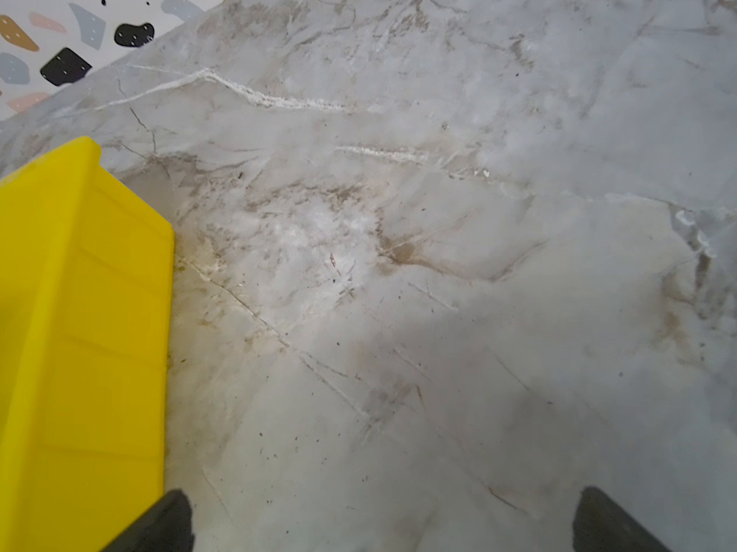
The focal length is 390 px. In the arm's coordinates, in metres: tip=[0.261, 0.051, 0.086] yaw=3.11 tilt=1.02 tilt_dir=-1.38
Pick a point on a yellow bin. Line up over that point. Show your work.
Yellow bin: at (0, 333)
Going straight down, the gripper lands at: (443, 513)
Gap right in the image ≈ -0.324 m
Gap up in the image ≈ 0.114 m
Image right, in the arm's axes = (cos(yaw), sin(yaw)) = (cos(3.11), sin(3.11)) = (-1.000, 0.032)
Image up, in the arm's axes = (-sin(yaw), cos(yaw)) = (-0.032, -1.000)
Move = gap right · image right + gap up · image up = -0.324 · (-1.000, 0.032) + 0.114 · (-0.032, -1.000) = (0.320, -0.124) m
New position = tip + move = (0.261, 0.051) + (0.320, -0.124) = (0.581, -0.073) m
Distance to move = √(0.320² + (-0.124)²) = 0.343 m
Lined up before the move (within 0.02 m)? 0.343 ≥ 0.02, so no
